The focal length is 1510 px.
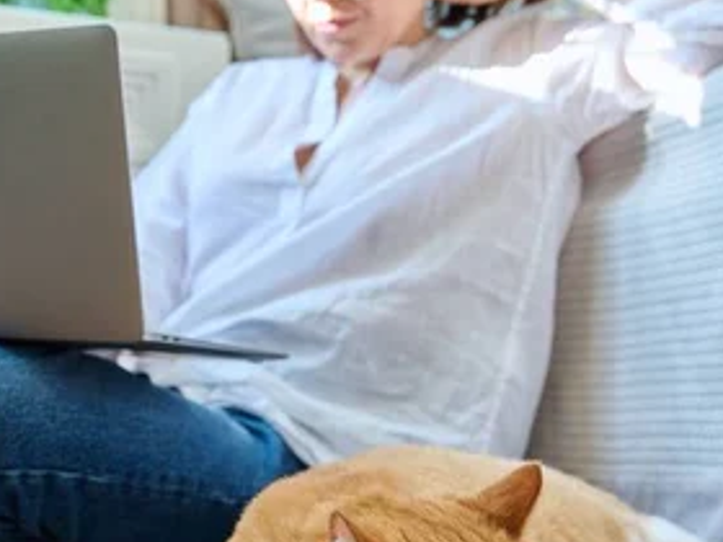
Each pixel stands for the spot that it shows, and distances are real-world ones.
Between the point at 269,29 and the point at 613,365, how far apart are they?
3.27 feet

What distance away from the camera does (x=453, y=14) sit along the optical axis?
1695 mm

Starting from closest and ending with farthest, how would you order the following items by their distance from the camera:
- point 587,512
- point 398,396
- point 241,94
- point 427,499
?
1. point 427,499
2. point 587,512
3. point 398,396
4. point 241,94

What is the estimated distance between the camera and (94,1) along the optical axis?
218cm

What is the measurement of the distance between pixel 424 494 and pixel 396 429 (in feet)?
1.25

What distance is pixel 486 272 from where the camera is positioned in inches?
59.3

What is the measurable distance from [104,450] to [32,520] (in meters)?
0.10

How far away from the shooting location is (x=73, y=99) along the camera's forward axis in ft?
3.78

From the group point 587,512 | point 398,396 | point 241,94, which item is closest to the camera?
point 587,512

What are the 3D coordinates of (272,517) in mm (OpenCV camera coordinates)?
(-62, 172, 1057)

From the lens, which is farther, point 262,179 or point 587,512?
point 262,179

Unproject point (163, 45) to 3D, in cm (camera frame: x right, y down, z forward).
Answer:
(-29, -34, 223)

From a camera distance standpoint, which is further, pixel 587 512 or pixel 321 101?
pixel 321 101

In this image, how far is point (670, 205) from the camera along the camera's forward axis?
148cm

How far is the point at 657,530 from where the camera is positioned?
1.29 metres

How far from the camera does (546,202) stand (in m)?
1.54

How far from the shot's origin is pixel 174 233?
5.56 feet

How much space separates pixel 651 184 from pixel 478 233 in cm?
18

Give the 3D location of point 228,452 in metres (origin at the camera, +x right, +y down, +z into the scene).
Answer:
(-0.12, 0.16, 1.35)

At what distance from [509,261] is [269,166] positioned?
11.1 inches

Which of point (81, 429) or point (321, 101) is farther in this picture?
point (321, 101)

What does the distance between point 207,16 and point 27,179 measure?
1.33m

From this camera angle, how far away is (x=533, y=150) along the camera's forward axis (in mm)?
1544
